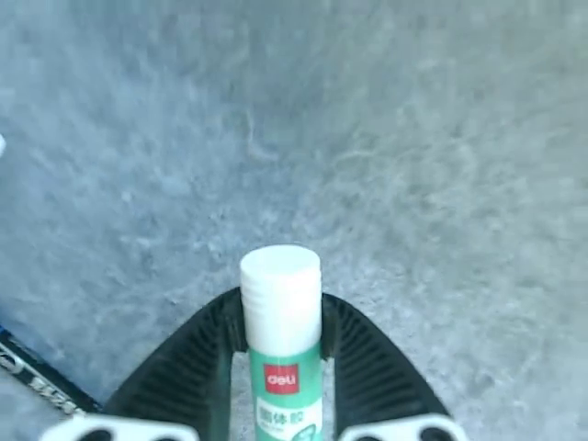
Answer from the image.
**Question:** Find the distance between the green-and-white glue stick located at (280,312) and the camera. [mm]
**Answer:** That's 112 mm.

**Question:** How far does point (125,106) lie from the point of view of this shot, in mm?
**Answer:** That's 156 mm.

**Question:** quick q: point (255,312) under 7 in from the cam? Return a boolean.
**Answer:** True

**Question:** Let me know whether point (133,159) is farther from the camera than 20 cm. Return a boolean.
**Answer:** False

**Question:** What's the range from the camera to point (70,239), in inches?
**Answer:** It's roughly 6.4 in from the lens.

